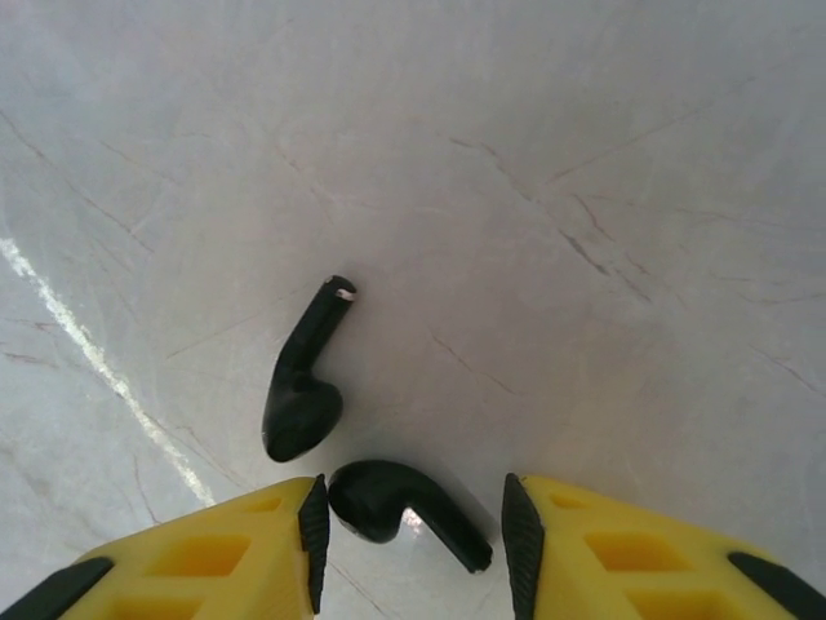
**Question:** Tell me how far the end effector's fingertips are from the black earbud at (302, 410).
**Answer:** 28 mm

